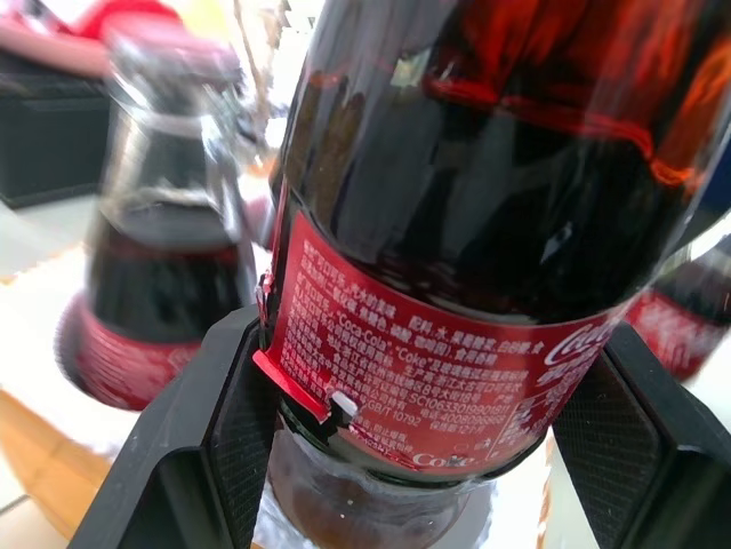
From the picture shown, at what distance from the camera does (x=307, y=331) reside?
0.201 feet

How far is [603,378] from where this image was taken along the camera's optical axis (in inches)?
2.72

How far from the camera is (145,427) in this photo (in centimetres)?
6.0

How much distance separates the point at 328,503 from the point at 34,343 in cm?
10.0

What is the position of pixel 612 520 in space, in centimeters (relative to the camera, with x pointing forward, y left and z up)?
(6.7, -3.7, -3.7)

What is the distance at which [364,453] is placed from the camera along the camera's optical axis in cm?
6.4

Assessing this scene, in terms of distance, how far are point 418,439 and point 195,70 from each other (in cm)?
9.8

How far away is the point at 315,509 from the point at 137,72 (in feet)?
0.34

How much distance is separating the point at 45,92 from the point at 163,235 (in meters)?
0.28

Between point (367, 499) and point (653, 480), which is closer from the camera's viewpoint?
point (653, 480)

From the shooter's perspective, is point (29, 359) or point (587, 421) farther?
point (29, 359)

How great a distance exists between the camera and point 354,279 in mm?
55

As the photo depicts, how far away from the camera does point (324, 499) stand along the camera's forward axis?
8.6 cm

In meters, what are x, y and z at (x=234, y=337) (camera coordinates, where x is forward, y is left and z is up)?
(0.075, 0.022, -0.010)

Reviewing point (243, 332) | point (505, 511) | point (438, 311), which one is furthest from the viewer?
point (505, 511)

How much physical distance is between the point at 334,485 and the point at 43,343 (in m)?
0.10

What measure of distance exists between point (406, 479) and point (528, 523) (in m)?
0.07

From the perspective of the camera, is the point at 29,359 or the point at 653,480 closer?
the point at 653,480

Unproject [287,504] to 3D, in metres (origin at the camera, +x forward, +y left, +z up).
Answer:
(0.096, 0.017, -0.049)

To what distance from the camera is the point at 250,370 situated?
0.238 ft

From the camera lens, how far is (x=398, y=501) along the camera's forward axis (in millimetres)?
81

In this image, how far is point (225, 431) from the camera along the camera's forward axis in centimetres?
6.3

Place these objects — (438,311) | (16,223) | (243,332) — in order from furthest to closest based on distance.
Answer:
(16,223) → (243,332) → (438,311)
